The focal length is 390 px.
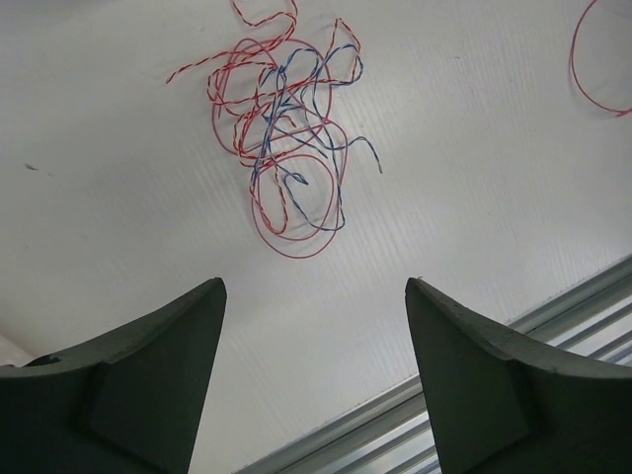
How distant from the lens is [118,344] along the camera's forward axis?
0.285 ft

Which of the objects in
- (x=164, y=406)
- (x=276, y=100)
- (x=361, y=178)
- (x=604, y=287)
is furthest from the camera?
(x=604, y=287)

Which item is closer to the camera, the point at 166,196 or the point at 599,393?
the point at 599,393

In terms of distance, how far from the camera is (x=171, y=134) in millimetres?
250

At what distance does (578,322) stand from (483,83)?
0.792 ft

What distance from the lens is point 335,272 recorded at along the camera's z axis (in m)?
0.295

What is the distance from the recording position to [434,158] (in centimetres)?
28.9

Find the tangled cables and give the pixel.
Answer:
(287, 148)

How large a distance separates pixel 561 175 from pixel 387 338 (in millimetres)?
198

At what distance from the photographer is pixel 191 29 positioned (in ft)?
0.777

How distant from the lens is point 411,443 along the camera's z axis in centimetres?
35.0

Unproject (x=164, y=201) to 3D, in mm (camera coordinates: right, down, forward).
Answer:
(-93, -31, 259)

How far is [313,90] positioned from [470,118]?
0.400 ft

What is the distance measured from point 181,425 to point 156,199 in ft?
0.600

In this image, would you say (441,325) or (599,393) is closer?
(599,393)

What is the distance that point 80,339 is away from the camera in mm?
271

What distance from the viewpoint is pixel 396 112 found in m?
0.274

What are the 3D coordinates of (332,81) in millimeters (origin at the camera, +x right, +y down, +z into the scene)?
(19, -112, 259)
